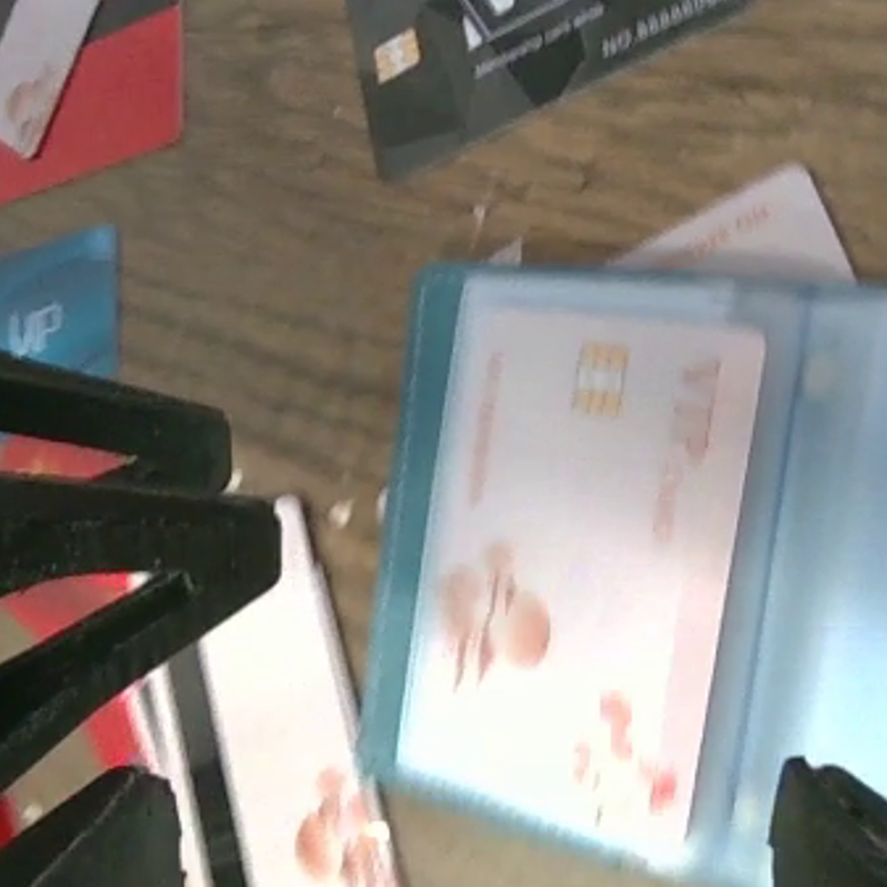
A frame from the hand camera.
Prompt: Tell me where the white VIP card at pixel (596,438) is, measured from the fingertips: x, y, z in metres, camera axes x right, y down, z forward.
Response: (0.022, -0.038, 0.081)

